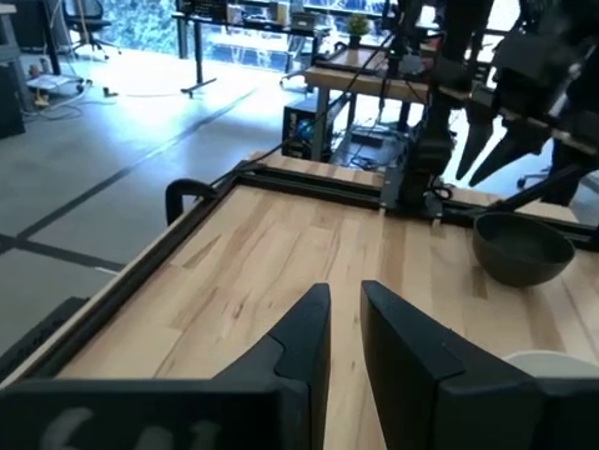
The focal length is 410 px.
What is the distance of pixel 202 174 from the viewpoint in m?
2.875

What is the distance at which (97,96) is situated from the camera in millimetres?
4201

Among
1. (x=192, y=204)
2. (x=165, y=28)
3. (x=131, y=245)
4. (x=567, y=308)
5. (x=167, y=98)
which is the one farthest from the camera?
(x=165, y=28)

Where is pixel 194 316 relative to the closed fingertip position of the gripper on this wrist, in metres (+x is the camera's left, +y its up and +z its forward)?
(0.150, -0.100, 0.422)

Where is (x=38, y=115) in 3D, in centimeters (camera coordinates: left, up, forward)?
(231.6, 96.7, 359.5)

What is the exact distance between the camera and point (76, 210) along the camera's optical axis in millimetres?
2335

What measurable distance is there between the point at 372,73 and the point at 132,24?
14.211ft

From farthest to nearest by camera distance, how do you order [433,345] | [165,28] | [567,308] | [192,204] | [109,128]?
[165,28] → [109,128] → [192,204] → [567,308] → [433,345]

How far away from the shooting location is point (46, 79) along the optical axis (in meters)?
4.165

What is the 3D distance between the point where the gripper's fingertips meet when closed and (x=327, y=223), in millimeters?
661

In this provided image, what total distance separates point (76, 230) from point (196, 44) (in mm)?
3457

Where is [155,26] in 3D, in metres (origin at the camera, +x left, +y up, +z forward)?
(1.821, 2.498, 5.126)

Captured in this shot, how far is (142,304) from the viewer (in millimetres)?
544

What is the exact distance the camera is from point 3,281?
178.6 cm

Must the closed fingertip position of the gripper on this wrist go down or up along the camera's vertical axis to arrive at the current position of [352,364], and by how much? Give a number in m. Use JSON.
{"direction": "down", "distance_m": 0.148}

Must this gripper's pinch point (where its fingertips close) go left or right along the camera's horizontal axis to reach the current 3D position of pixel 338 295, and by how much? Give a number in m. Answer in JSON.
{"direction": "right", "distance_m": 0.046}

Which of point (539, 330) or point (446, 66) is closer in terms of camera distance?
point (539, 330)

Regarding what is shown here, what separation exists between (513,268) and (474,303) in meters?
0.079

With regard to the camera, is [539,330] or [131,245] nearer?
[539,330]

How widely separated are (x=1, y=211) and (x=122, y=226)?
2.290ft

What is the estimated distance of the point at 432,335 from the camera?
7.2 centimetres

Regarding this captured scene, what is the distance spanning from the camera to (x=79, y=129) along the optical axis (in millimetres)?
3428

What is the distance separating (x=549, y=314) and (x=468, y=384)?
0.653 metres

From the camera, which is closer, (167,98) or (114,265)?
(114,265)

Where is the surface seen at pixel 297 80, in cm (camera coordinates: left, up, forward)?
(2.4, 188.2, 529.7)

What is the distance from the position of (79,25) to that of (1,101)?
8.680ft

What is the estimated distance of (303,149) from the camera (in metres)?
2.654
